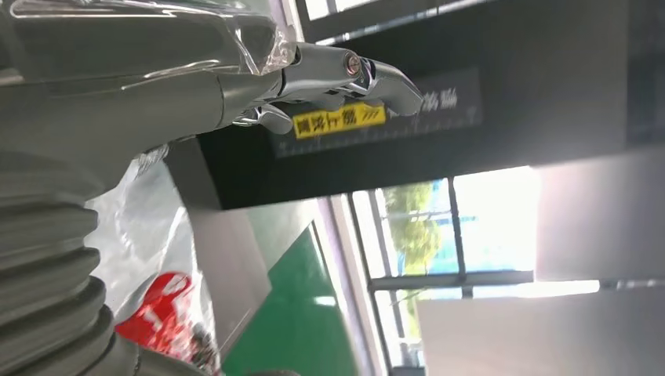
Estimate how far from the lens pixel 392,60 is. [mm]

255 mm

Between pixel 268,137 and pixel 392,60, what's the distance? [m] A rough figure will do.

0.13 m

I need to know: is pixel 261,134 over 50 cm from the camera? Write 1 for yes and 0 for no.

0

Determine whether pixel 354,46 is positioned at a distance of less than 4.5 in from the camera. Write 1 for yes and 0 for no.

0

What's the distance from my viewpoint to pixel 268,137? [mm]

305 mm

